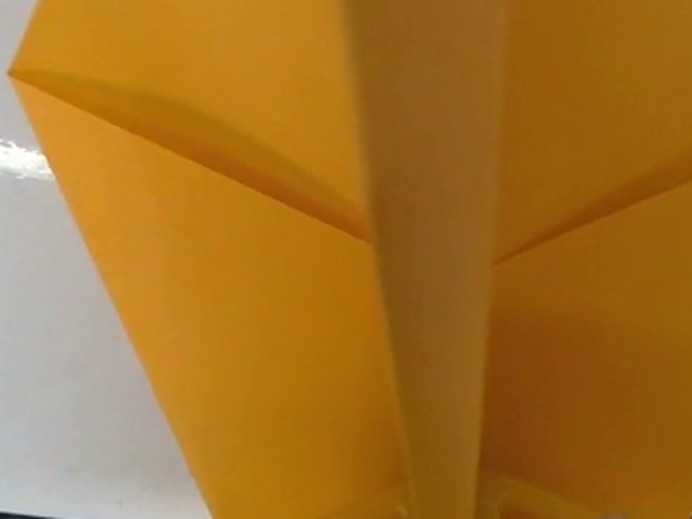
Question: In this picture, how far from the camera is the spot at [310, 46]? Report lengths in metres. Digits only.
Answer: 0.083

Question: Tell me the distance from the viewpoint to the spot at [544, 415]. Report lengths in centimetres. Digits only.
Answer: 8.5

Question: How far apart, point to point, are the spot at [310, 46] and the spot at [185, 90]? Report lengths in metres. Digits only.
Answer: 0.014

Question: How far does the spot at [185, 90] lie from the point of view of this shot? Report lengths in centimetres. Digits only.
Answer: 8.5

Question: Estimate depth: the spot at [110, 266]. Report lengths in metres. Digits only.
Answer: 0.091

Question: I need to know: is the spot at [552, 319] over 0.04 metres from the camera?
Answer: Yes.

